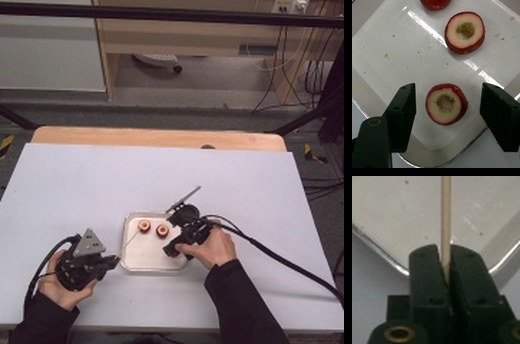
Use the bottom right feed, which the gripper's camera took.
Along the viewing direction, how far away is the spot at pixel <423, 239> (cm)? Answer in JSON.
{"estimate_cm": 16.3}
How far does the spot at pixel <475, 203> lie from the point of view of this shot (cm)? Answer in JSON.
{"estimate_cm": 17.5}
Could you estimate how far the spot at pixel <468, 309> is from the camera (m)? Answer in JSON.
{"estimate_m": 0.075}
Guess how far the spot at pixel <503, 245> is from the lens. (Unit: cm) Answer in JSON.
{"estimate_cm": 16.5}
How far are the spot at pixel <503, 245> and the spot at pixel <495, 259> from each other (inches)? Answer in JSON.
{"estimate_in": 0.3}
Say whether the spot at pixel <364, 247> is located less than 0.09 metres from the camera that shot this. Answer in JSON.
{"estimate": false}
